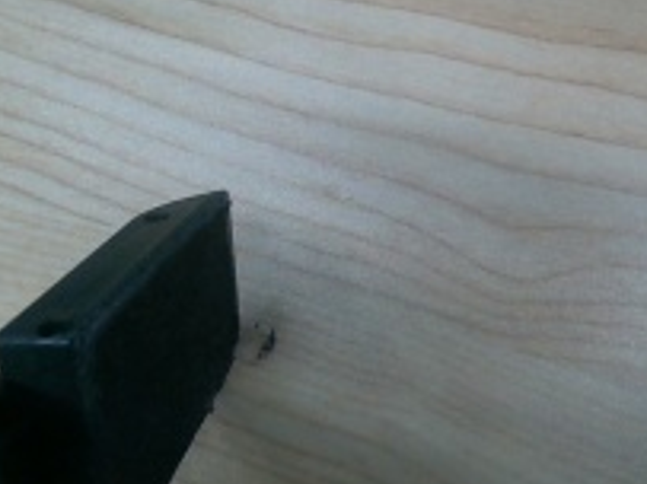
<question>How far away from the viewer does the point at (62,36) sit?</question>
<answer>About 13.8 centimetres from the camera.</answer>
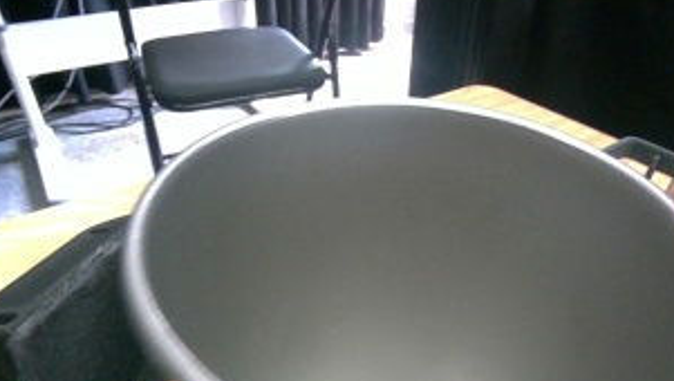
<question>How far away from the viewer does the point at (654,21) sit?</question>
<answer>About 109.0 centimetres from the camera.</answer>
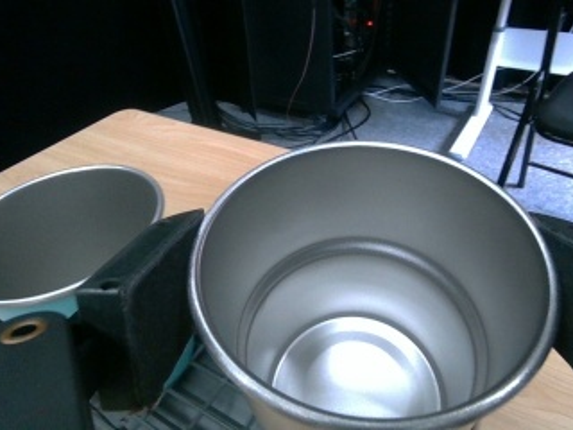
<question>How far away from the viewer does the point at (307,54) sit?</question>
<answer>About 148.7 centimetres from the camera.</answer>
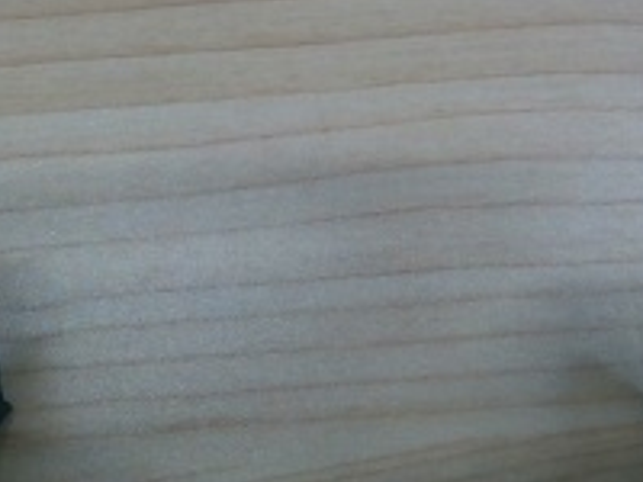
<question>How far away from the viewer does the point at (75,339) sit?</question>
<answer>About 10.0 centimetres from the camera.</answer>
